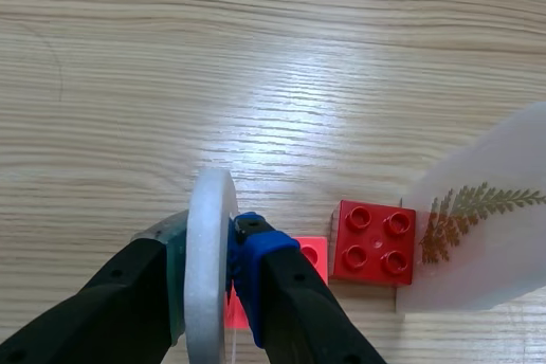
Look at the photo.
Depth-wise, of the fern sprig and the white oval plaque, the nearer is the white oval plaque.
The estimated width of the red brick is 33 millimetres.
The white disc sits 100 millimetres from the camera.
